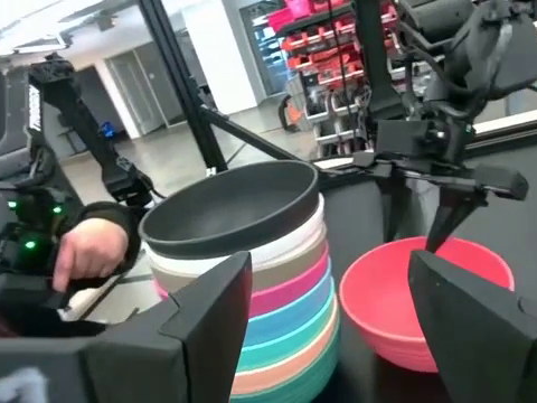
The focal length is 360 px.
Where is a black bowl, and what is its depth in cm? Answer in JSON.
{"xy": [239, 208], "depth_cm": 35.1}
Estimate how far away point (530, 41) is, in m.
0.289
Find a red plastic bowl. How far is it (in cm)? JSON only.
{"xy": [376, 297], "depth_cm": 37.1}
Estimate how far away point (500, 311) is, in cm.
6.7
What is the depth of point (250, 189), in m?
0.349
